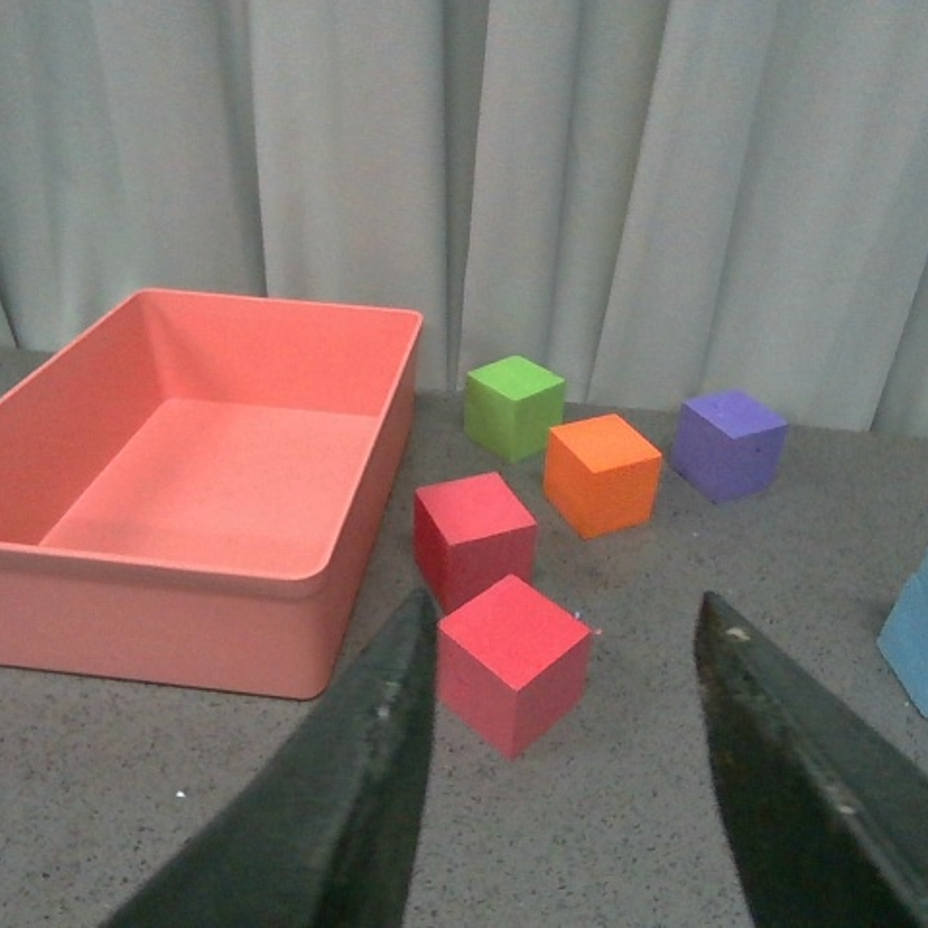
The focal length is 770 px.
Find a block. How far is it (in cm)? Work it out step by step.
Position in the image: (513, 648)
Edges: (455, 611), (567, 712)
Apparent span = √((567 − 455)² + (712 − 611)²) = 151 px
Real span ≈ 8.4 cm
Depth = focal length × real span ÷ apparent span = 770 × 8.4 ÷ 151 = 42.8 cm
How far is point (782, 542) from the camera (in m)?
0.572
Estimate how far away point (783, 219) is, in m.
0.631
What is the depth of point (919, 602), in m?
0.446
